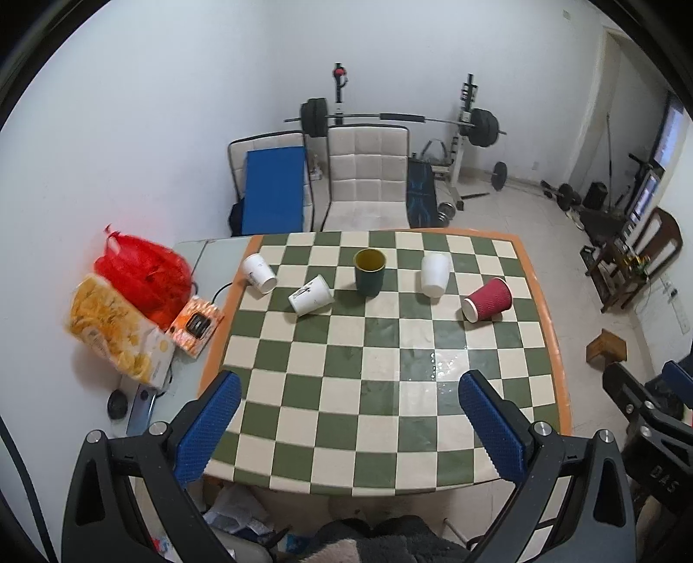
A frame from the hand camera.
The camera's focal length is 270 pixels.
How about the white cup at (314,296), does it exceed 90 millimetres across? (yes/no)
No.

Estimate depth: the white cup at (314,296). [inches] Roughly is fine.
24

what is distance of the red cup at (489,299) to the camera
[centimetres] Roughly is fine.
58

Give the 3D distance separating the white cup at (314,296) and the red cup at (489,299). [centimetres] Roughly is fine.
42

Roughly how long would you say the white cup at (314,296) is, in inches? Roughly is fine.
4

